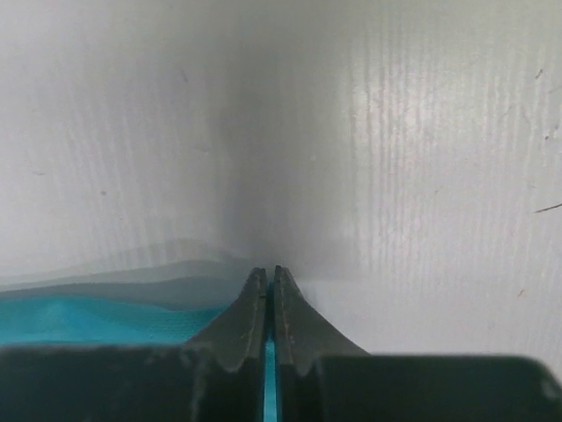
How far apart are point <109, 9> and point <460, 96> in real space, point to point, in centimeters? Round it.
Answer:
Looks like 11 cm.
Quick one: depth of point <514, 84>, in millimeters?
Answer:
Around 129 mm.
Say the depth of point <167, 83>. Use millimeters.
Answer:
133 mm from the camera.
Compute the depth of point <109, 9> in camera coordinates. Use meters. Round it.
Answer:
0.13 m or so.
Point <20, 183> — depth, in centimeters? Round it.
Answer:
The camera is 15 cm from point <20, 183>.
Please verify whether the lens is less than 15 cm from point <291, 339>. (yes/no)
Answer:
Yes
